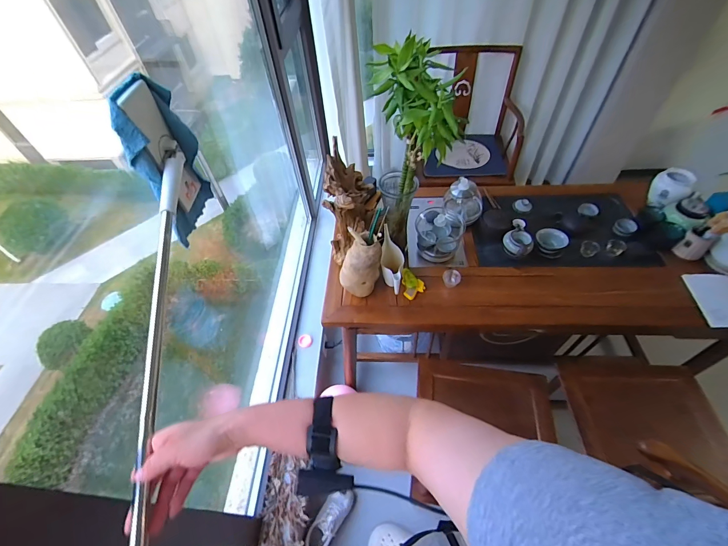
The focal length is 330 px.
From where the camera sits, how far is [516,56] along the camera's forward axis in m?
1.626

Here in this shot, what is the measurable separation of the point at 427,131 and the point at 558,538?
2.319 feet

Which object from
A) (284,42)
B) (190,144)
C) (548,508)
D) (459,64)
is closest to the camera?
(548,508)

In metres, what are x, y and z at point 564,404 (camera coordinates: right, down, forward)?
(0.657, 0.429, 1.087)

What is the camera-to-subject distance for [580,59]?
1.667m

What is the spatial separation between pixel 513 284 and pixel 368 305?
474 mm

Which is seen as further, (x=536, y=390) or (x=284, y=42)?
(x=284, y=42)

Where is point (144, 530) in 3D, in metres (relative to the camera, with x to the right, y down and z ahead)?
(-0.252, 0.297, 0.383)

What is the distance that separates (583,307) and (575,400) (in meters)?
0.302

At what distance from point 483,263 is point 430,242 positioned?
210mm

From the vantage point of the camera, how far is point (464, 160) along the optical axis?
1.786 metres

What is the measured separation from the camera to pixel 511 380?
115.2 centimetres

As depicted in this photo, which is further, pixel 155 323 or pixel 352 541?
pixel 352 541

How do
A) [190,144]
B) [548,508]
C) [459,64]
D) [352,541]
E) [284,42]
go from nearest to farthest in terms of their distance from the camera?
[548,508] → [190,144] → [352,541] → [284,42] → [459,64]

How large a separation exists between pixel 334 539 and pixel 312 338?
759mm

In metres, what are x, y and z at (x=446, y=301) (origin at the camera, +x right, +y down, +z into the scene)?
(0.262, 0.090, 1.061)

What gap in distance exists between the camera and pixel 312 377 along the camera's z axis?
57.11 inches

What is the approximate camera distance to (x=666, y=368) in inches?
43.51

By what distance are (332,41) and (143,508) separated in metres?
1.403

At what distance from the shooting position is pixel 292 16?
168.1 centimetres

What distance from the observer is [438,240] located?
1.117 m

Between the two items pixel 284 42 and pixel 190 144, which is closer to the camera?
pixel 190 144

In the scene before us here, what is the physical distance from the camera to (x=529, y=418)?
1.111m
